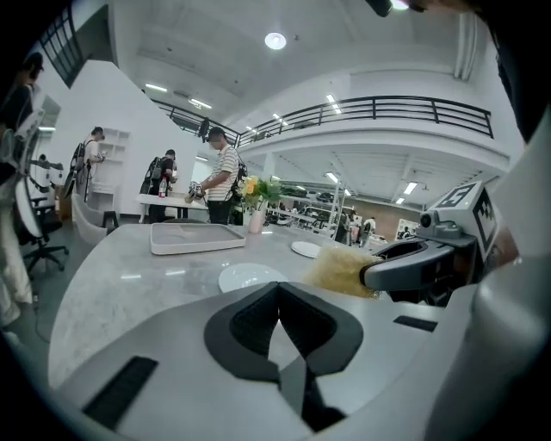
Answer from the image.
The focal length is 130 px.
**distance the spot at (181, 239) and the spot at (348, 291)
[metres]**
0.46m

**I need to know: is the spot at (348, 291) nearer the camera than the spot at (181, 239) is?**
Yes

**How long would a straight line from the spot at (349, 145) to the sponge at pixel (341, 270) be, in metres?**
3.17m

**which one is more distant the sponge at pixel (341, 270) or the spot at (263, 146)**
The spot at (263, 146)

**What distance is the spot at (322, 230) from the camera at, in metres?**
2.59m

